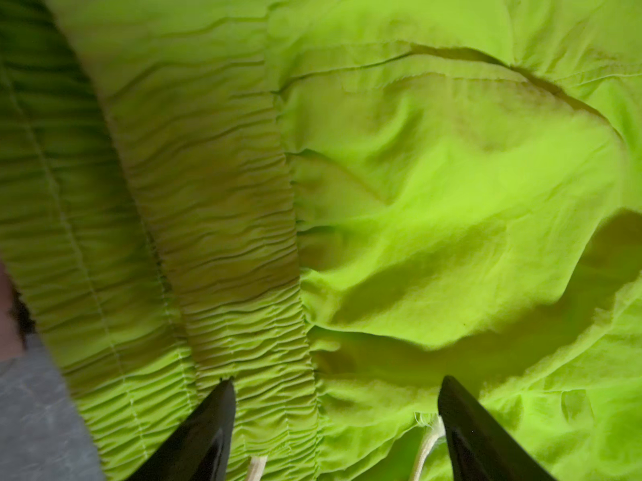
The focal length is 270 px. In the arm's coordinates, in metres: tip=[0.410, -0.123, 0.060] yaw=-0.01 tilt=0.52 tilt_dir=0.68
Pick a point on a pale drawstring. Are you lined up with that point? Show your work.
Pale drawstring: at (259, 461)
Where the gripper would land: (307, 350)
Gap right in the image ≈ -0.023 m
Gap up in the image ≈ -0.046 m
Image right, in the arm's axes = (cos(yaw), sin(yaw)) = (cos(-0.01), sin(-0.01)) = (1.000, -0.010)
Image up, in the arm's axes = (-sin(yaw), cos(yaw)) = (0.010, 1.000)
Move = gap right × image right + gap up × image up = -0.023 × (1.000, -0.010) + (-0.046) × (0.010, 1.000) = (-0.023, -0.046) m
New position = tip + move = (0.410, -0.123) + (-0.023, -0.046) = (0.387, -0.169) m
Distance to move = √((-0.023)² + (-0.046)²) = 0.051 m
Lined up (within 0.02 m)? 0.051 ≥ 0.02, so no
